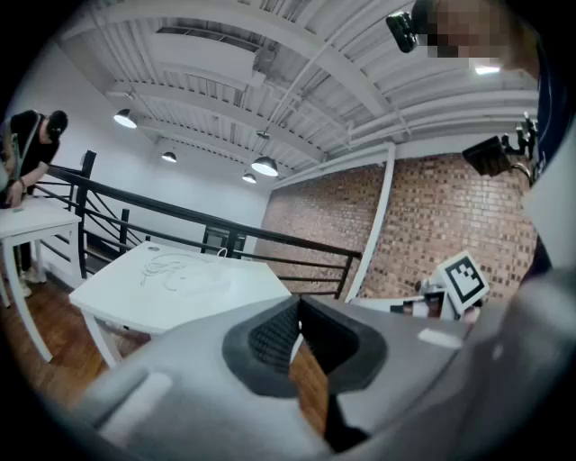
The surface at column 245, row 144 has a depth from the camera of 359 centimeters.
The extra depth of the surface at column 355, row 277 over the table at column 208, row 293 is 123 centimeters.
Looking through the camera, the surface at column 215, row 126 is about 278 centimeters away.
Relative to the camera, the surface at column 228, row 211 sits at a depth of 499 centimeters.
From the viewpoint of this photo, the surface at column 292, row 139 is 255 centimeters away.
